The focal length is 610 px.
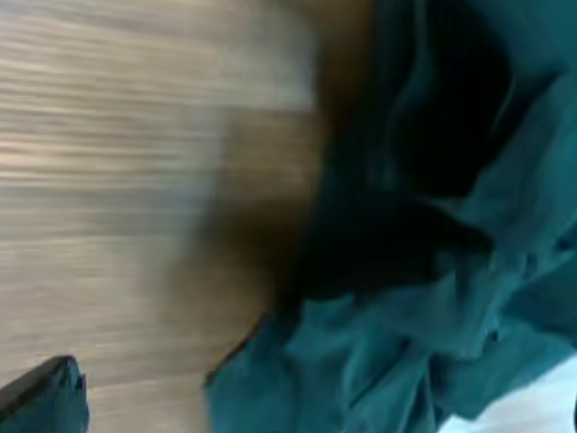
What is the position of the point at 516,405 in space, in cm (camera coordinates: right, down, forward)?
(13.8, 11.4, 36.6)

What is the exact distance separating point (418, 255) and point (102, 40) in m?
0.122

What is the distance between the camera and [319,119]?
0.689ft

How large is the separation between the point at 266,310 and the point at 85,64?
12.0 centimetres

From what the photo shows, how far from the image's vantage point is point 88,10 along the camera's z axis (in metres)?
0.165

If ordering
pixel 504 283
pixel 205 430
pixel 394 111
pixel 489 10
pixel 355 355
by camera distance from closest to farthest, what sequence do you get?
1. pixel 489 10
2. pixel 394 111
3. pixel 504 283
4. pixel 355 355
5. pixel 205 430

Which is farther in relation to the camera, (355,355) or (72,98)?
(355,355)

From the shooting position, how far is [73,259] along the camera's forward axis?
0.666ft

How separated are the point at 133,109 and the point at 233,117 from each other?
3.1cm

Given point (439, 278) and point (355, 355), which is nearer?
point (439, 278)

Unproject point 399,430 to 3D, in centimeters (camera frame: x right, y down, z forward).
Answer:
(4.9, 9.4, 27.2)

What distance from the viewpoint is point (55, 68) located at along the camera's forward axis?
170mm

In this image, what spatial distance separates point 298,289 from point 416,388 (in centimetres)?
7.4

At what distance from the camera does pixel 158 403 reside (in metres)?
0.251

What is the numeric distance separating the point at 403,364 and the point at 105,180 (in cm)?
13.5

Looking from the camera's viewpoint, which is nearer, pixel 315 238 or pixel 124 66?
pixel 124 66

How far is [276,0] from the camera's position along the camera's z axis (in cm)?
18.2

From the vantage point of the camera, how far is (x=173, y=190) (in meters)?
0.204

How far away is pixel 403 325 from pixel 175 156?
0.095 meters

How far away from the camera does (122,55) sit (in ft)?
0.572

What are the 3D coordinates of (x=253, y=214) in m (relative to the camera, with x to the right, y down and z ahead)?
(-0.012, -0.001, 0.221)

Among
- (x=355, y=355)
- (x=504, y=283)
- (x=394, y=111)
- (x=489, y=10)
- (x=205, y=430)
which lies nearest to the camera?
(x=489, y=10)

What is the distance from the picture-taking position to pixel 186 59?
0.597 feet
